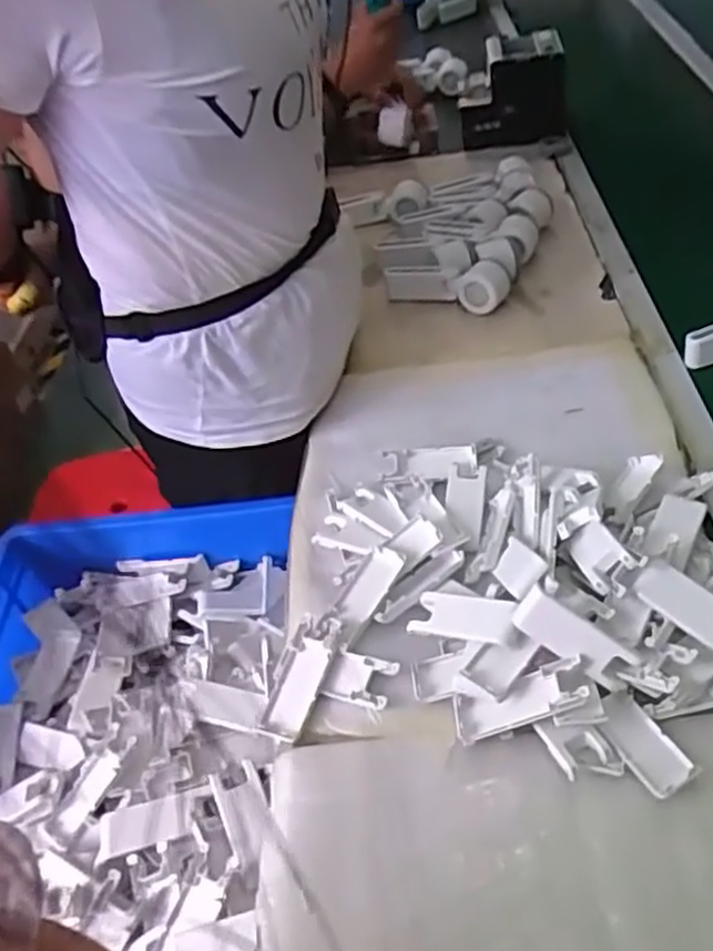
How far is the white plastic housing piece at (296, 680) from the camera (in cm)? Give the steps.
Edges: (326, 616), (273, 738)
Actual span ≈ 11.1 cm
Span in the image = √((326 − 273)² + (738 − 616)²) = 133 px
Focal length ≈ 790 px
Distance = focal length × actual span ÷ span in the image = 790 × 11.1 ÷ 133 = 65.9 cm
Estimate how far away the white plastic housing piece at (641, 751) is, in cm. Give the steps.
Edges: (602, 702), (681, 788)
Actual span ≈ 8.8 cm
Span in the image = √((681 − 602)² + (788 − 702)²) = 117 px
Distance = focal length × actual span ÷ span in the image = 790 × 8.8 ÷ 117 = 59.4 cm
